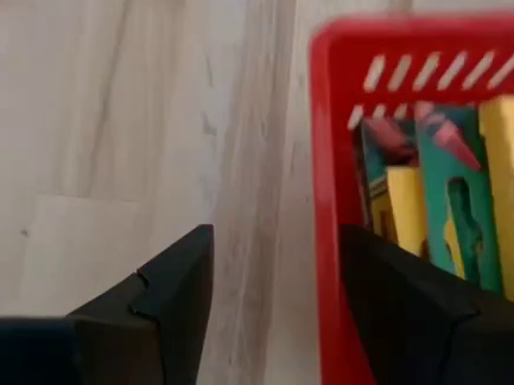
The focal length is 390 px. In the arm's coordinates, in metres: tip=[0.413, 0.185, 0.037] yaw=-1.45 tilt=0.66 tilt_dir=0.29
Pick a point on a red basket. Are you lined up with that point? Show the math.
Red basket: pixel (391, 63)
Where the gripper would land, going straight down: (278, 248)
Offset right in the image ≈ 0.032 m
Offset up in the image ≈ 0.043 m
Image right, in the arm's axes = (cos(yaw), sin(yaw)) = (cos(-1.45), sin(-1.45)) = (0.121, -0.993)
Image up, in the arm's axes = (-sin(yaw), cos(yaw)) = (0.993, 0.121)
Move = offset right × image right + offset up × image up = 0.032 × (0.121, -0.993) + 0.043 × (0.993, 0.121) = (0.047, -0.027) m
Goal = tip + move = (0.413, 0.185) + (0.047, -0.027) = (0.460, 0.158) m
Distance to move = √(0.047² + (-0.027)²) = 0.054 m
Lined up (within 0.02 m)? 0.054 ≥ 0.02, so no
